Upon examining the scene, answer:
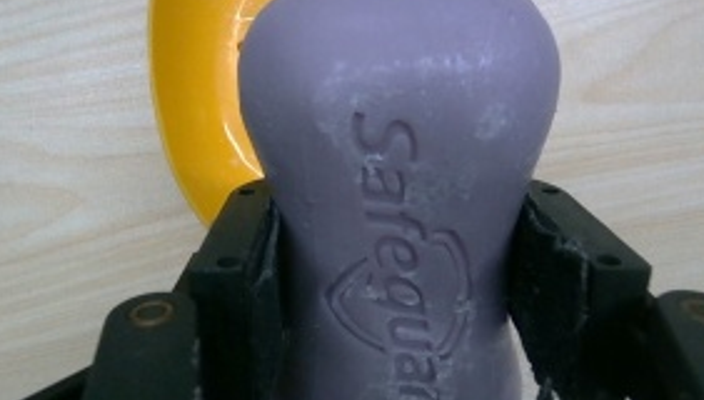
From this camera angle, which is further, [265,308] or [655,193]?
[655,193]

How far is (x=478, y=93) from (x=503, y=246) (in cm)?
2.8

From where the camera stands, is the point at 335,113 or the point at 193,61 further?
the point at 193,61

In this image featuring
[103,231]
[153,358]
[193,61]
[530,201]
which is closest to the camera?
[153,358]

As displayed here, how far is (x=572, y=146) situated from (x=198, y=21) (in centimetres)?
14.9

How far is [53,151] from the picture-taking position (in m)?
0.20

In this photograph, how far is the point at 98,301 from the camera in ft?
0.68

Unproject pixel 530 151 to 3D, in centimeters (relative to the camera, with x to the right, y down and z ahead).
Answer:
(2.6, -0.7, 8.0)

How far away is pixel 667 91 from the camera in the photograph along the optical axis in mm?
217

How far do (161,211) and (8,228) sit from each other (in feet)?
0.19

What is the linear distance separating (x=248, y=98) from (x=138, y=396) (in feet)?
0.14

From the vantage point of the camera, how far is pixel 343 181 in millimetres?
76

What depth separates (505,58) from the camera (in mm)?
72

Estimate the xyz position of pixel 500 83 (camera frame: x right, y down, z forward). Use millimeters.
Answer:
(20, -16, 72)

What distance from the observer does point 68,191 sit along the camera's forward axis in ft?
0.67

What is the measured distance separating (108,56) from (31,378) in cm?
12.6

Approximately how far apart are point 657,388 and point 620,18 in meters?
0.19

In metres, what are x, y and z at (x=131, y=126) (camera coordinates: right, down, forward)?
(-0.084, -0.028, 0.206)

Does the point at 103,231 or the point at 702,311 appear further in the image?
the point at 103,231

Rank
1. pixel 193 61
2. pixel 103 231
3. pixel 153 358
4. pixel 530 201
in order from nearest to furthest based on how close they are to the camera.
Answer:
pixel 153 358
pixel 530 201
pixel 193 61
pixel 103 231

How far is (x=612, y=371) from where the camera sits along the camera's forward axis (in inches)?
2.97

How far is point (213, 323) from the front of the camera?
7.3 cm

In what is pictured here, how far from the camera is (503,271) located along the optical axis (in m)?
0.09
